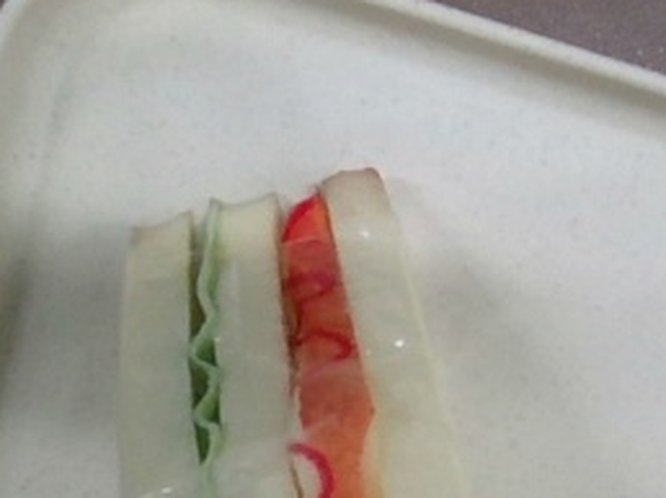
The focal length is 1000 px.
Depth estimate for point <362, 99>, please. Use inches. 7.5 in from the camera.
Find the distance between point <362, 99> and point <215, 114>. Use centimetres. 2.7 cm
